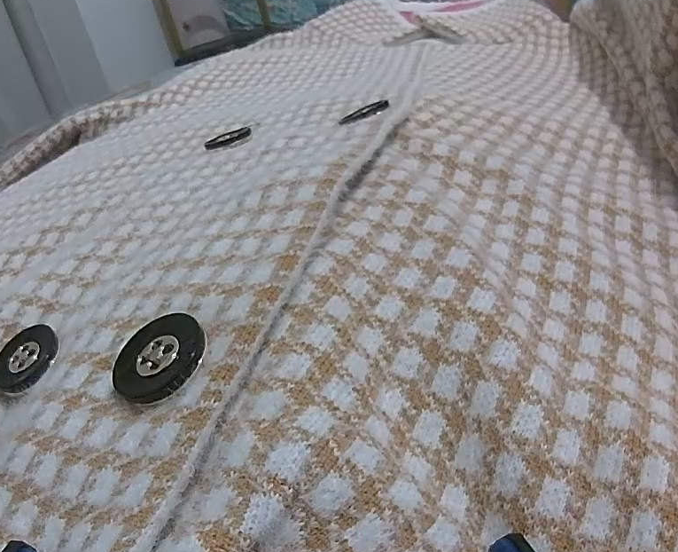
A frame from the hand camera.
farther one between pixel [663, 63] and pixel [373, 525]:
pixel [663, 63]
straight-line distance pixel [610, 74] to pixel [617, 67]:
2.4 cm
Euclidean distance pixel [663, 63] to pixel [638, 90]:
11.1 cm
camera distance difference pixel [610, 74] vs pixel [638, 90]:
7.4 cm
